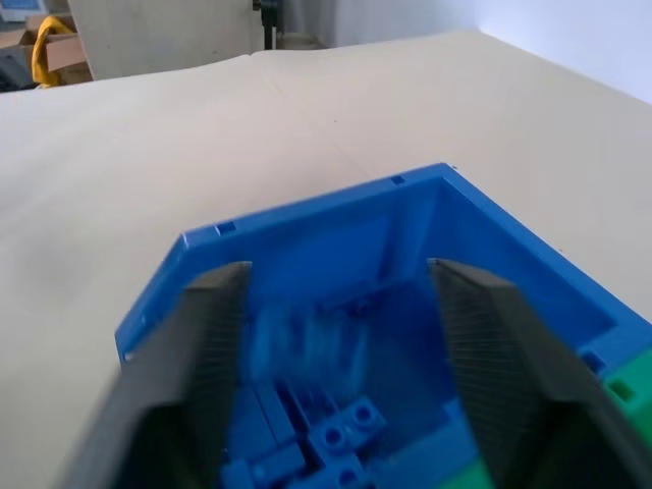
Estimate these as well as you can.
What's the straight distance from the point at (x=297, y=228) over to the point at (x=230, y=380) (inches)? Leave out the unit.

4.2

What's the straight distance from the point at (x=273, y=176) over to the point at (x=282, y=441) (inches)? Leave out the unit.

9.5

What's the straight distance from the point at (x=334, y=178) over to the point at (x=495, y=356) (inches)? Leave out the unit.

11.9

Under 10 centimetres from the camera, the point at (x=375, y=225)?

no

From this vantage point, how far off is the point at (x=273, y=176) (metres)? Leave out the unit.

0.359

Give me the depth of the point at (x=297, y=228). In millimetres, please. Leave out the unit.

184

